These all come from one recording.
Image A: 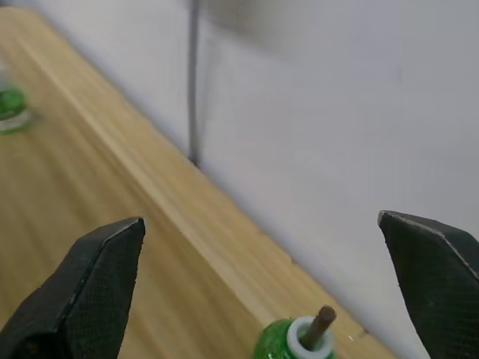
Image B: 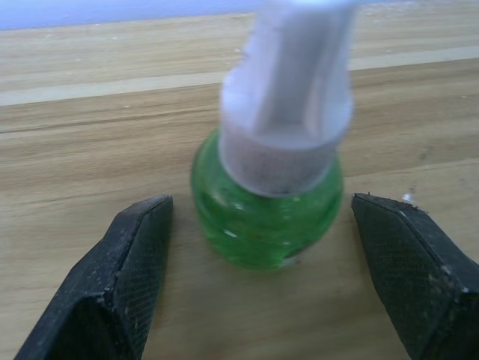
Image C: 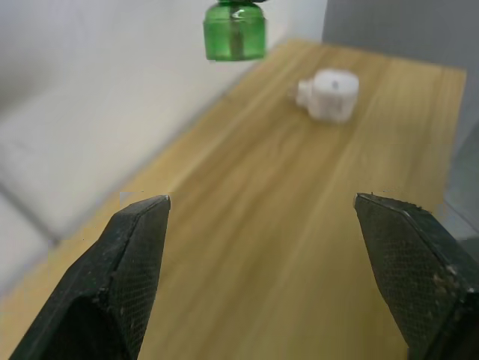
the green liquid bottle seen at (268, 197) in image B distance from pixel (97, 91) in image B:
10.6 centimetres.
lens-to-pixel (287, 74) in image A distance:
22.2 centimetres.
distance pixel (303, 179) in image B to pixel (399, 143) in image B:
7.5 centimetres.
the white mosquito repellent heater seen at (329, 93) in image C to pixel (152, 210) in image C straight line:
33.4 centimetres.
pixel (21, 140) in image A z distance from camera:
31.5 centimetres.
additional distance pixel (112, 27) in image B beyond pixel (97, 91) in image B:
2.5 centimetres.
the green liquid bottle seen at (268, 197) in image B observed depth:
7.0 centimetres.
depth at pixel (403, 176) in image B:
11.6 centimetres.
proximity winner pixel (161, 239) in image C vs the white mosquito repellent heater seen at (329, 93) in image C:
Pixel (161, 239) in image C.
